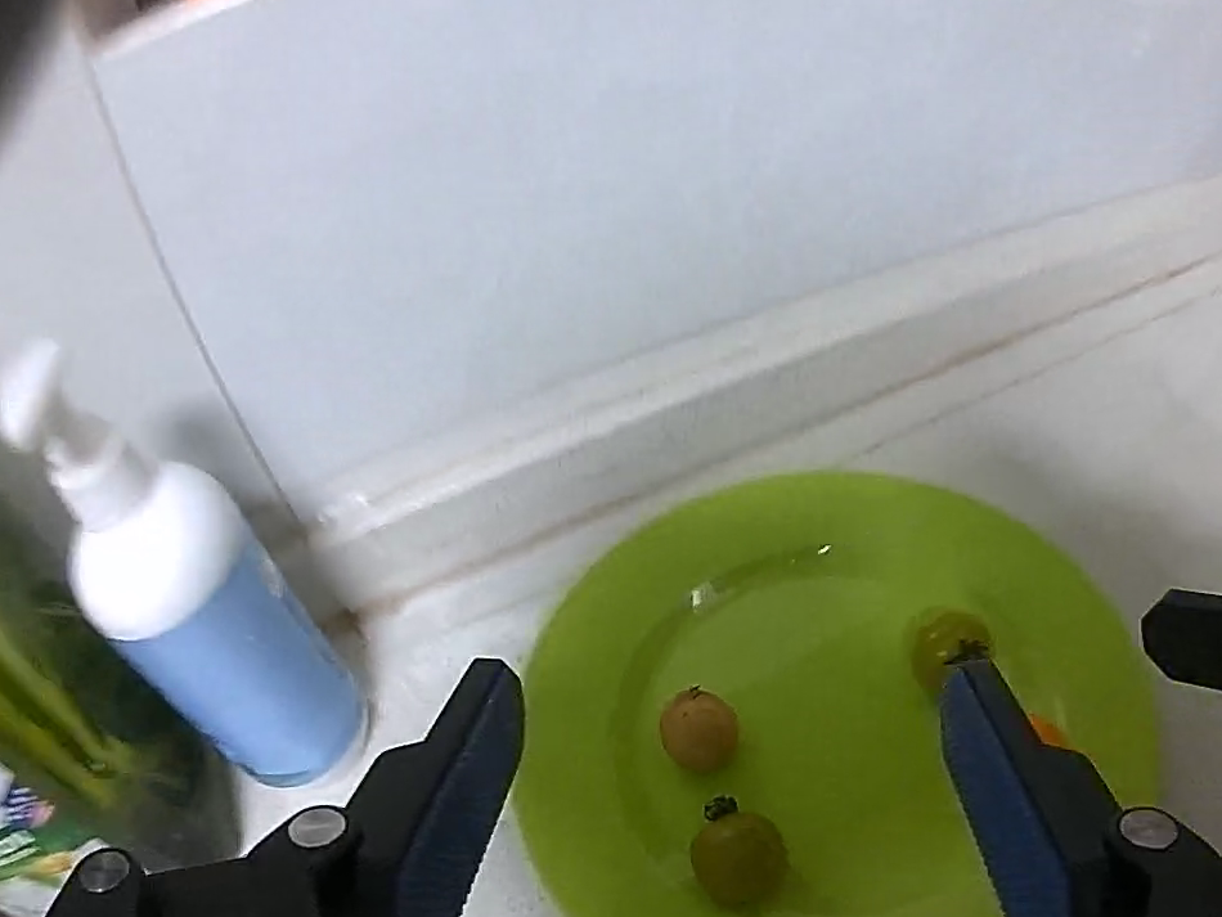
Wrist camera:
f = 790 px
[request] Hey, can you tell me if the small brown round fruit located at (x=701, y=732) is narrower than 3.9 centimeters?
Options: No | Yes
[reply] Yes
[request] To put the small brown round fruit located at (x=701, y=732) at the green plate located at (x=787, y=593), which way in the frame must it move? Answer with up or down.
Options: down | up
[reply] up
